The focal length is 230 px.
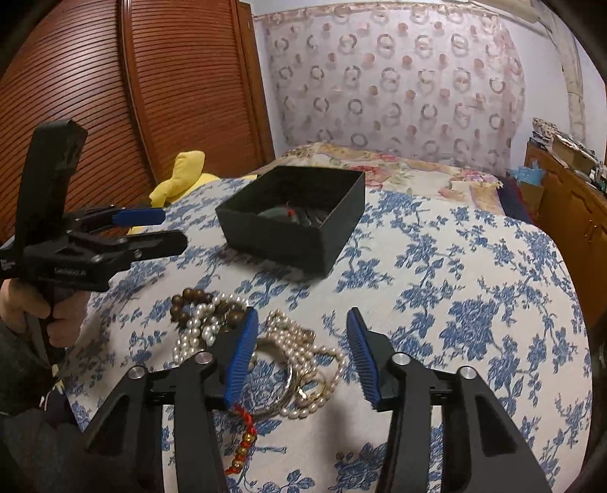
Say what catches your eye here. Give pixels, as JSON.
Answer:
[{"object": "white pearl strand", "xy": [205, 326]}, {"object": "brown wooden bead bracelet", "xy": [190, 303]}]

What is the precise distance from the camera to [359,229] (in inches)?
10.63

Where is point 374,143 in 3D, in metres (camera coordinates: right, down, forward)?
(0.652, -1.013, 1.867)

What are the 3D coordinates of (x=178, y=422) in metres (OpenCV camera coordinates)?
(-0.034, 0.045, 0.045)

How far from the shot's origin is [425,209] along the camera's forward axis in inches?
11.16

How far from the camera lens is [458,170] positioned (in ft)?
3.467

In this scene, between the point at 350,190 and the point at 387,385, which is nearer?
the point at 387,385

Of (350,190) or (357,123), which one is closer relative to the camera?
(350,190)

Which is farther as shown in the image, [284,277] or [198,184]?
[198,184]

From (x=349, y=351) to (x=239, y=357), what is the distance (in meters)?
0.101

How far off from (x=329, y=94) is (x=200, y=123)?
1.366 metres

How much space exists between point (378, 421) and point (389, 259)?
15.4 cm

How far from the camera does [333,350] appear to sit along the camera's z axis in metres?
0.159

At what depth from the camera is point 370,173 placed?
1.109 m

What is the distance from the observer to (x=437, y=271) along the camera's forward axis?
0.202 m

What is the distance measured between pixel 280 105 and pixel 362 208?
224.0 cm

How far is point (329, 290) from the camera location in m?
0.207

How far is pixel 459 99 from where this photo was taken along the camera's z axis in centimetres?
123.6
